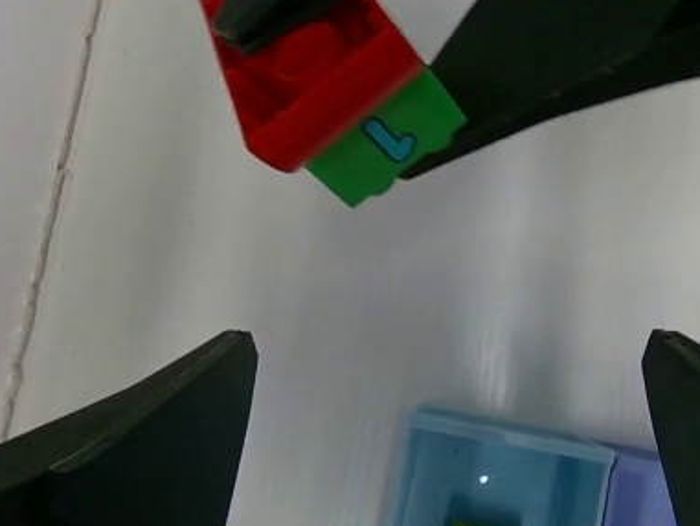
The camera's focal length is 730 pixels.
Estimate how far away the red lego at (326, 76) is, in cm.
13.4
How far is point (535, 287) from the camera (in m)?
0.33
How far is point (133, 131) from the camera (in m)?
0.34
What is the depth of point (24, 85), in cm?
34.1
